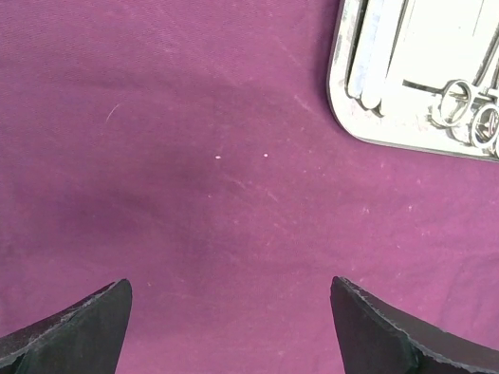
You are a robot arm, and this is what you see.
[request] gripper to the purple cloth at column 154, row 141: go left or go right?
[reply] Left.
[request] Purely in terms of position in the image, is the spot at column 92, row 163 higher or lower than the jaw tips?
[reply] In the image, the spot at column 92, row 163 appears higher than the jaw tips.
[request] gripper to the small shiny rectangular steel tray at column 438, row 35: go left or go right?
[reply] Right.
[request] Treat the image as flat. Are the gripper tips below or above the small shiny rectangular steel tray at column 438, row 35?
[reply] The gripper tips appear below the small shiny rectangular steel tray at column 438, row 35 in the image.
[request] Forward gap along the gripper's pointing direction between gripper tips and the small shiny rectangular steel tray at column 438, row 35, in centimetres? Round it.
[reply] About 14cm along the axis.
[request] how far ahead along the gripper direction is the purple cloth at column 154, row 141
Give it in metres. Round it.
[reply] About 0.07m.
